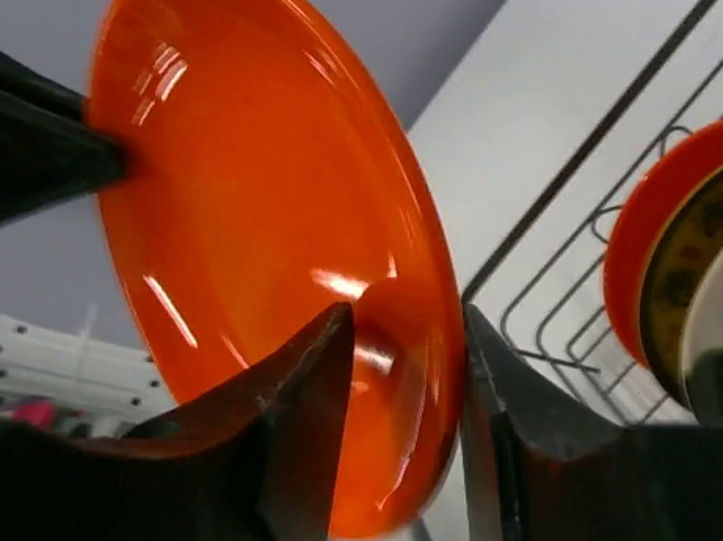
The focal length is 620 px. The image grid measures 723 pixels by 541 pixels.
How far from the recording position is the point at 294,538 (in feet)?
0.296

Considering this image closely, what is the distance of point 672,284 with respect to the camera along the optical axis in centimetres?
26.3

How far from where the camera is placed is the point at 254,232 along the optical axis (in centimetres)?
18.0

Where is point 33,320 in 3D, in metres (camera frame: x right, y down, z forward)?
(-0.399, 0.060, 0.798)

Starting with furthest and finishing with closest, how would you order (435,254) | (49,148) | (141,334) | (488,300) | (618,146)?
(488,300) → (618,146) → (141,334) → (49,148) → (435,254)

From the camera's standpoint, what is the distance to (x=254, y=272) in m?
0.186

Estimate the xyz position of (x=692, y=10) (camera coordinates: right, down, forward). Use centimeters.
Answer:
(26.8, -21.1, 46.2)

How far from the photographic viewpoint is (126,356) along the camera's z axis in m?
0.532

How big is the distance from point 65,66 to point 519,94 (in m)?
0.477

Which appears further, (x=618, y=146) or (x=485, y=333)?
(x=618, y=146)

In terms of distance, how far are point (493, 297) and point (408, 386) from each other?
0.402 metres

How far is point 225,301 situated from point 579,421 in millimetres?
144

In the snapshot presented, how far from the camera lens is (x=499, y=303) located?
0.517m

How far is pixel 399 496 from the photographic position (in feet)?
0.457

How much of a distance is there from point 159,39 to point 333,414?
110mm

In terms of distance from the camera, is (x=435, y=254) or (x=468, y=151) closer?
(x=435, y=254)

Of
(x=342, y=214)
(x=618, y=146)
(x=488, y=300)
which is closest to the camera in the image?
(x=342, y=214)

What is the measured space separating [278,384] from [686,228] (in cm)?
22.7

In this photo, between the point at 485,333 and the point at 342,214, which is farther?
the point at 342,214

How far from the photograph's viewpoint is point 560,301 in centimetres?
46.0

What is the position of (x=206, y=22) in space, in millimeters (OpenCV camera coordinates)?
(-37, -60, 150)

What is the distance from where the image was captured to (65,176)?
19.9 centimetres

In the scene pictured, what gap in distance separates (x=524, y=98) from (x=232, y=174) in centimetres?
48.6
